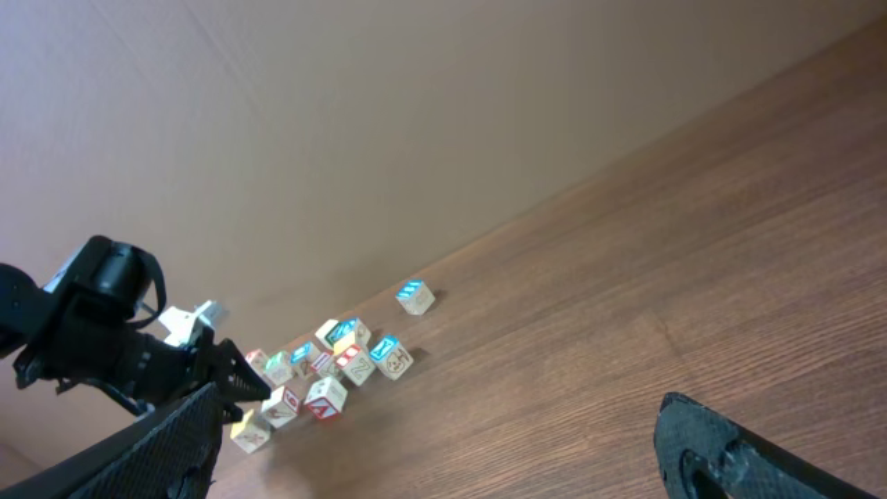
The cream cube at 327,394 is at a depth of 0.467 m.
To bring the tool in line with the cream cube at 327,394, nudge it left.
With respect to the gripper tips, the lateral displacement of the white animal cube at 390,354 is 0.052 m left.
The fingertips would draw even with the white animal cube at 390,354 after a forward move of 0.301 m.
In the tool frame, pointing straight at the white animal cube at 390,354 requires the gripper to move down.
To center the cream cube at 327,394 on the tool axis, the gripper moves 0.118 m left and 0.261 m down.
